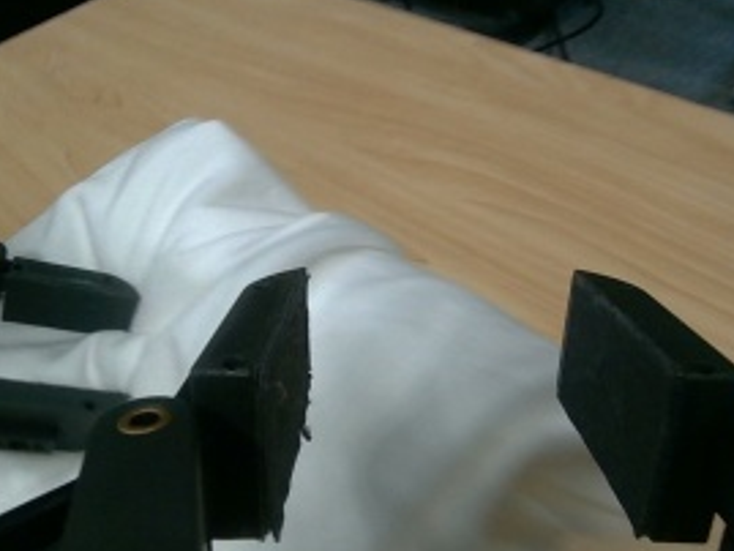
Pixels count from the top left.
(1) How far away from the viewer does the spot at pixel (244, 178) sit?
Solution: 22.4 centimeters.
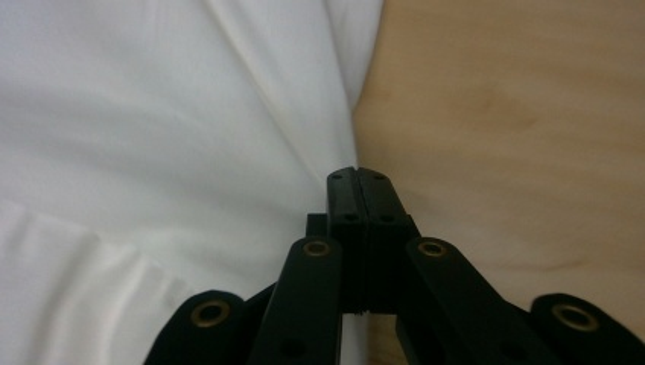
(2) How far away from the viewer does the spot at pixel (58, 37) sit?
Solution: 18.4 centimeters.
